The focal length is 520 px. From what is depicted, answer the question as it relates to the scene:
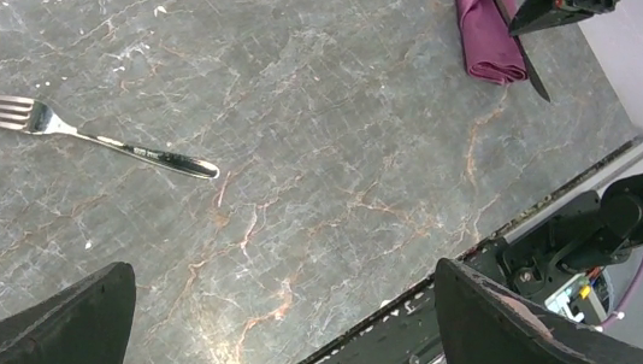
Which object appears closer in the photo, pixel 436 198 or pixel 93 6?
pixel 93 6

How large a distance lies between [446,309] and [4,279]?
1.073 feet

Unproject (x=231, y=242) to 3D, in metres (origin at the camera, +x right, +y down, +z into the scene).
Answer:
(-0.076, 0.051, 0.430)

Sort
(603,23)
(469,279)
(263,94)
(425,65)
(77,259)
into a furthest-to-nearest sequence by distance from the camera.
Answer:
(603,23)
(425,65)
(263,94)
(77,259)
(469,279)

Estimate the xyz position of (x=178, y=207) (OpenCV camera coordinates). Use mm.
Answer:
(-117, 21, 418)

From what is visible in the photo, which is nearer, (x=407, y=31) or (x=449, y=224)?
(x=449, y=224)

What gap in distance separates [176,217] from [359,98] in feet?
0.76

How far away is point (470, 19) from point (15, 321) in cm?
63.1

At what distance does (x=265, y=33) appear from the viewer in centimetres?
50.9

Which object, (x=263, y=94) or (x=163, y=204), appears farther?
(x=263, y=94)

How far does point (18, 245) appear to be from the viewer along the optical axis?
13.90 inches

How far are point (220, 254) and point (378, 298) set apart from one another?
0.511ft

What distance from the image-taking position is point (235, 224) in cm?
43.7

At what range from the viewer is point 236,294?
41.9 centimetres

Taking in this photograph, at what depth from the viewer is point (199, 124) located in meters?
0.45

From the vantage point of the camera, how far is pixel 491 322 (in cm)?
10.7

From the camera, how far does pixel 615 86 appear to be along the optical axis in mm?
804

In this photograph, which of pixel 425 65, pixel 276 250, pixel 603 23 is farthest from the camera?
pixel 603 23

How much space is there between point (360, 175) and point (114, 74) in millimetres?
242

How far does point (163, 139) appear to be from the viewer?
0.43 meters

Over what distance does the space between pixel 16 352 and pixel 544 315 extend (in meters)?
0.10

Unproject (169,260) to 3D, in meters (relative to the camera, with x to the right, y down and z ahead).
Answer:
(-0.121, 0.062, 0.401)

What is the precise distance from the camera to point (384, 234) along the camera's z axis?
50.7 centimetres
